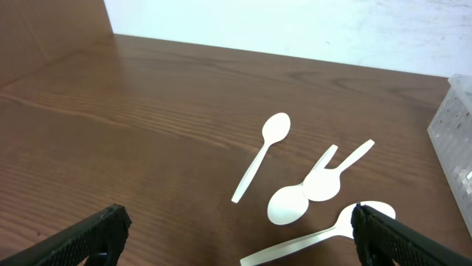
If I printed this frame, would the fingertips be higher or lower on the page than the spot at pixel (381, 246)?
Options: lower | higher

higher

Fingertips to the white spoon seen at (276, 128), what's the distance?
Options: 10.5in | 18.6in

10.5in

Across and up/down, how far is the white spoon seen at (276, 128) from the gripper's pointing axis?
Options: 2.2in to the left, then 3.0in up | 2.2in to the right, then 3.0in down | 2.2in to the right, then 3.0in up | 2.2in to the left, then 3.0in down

2.2in to the right, then 3.0in down

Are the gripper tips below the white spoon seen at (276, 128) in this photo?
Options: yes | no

yes

